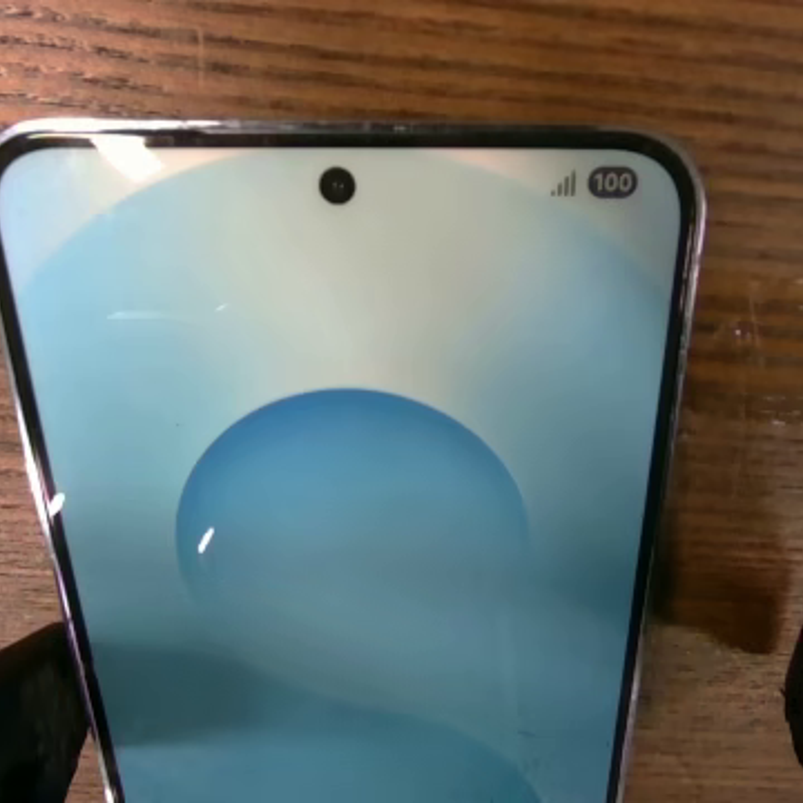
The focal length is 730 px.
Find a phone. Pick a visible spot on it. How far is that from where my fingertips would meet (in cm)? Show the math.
Where the fingertips would meet: at (440, 659), depth ≈ 9.5 cm
Phone: at (344, 320), depth ≈ 7.2 cm
Forward = object depth - fingertip depth = 7.2 - 9.5 = -2.3 cm
Right of the fingertips ≈ -0.9 cm
Down from the fingertips ≈ -4.2 cm
Total distance = √(forward² + right² + down²) = √((-2.3)² + (-0.9)² + (-4.2)²) = 4.9 cm
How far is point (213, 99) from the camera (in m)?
0.07
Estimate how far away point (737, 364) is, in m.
0.09
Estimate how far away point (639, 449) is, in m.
0.08
